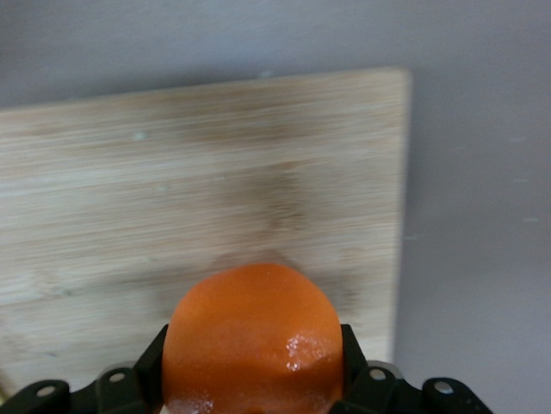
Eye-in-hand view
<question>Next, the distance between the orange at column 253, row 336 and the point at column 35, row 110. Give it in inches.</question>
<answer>Approx. 4.8 inches.</answer>
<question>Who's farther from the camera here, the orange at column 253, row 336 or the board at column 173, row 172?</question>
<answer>The board.</answer>
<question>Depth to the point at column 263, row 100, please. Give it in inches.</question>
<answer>Approx. 5.4 inches.</answer>
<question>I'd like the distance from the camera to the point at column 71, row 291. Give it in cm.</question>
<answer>Approx. 16.6 centimeters.</answer>
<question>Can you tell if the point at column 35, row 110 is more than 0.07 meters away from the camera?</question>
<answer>Yep.</answer>
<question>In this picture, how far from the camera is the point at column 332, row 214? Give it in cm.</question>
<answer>Approx. 16.3 centimeters.</answer>
